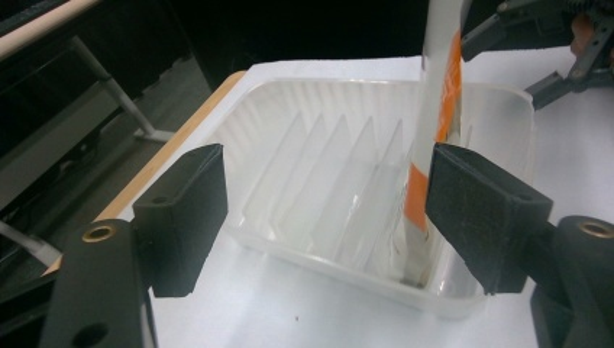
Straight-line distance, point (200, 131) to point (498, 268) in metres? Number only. 0.439
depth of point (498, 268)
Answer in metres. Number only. 0.077
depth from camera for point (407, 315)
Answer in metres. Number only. 0.216
